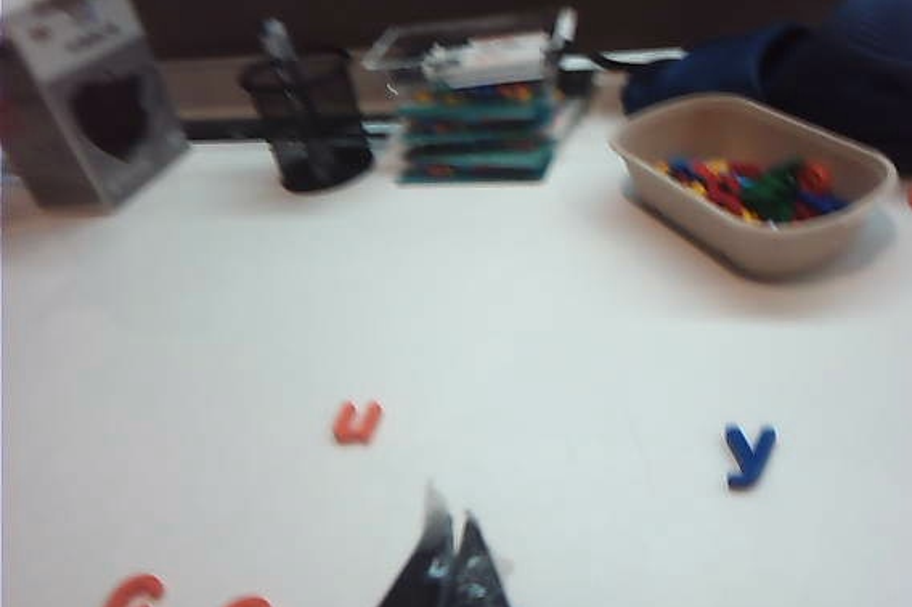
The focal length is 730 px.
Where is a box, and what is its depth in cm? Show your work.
Pixel: (90, 126)
Edge pixels: (38, 0), (118, 203)
Apparent size = √((118 - 38)² + (203 - 0)²) = 218 px
Physical size ≈ 17.6 cm
Distance = focal length · physical size / apparent size = 730 · 17.6 / 218 = 58.9 cm
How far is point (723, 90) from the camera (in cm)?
55.8
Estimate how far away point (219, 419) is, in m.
0.411
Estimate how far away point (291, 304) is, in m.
0.494
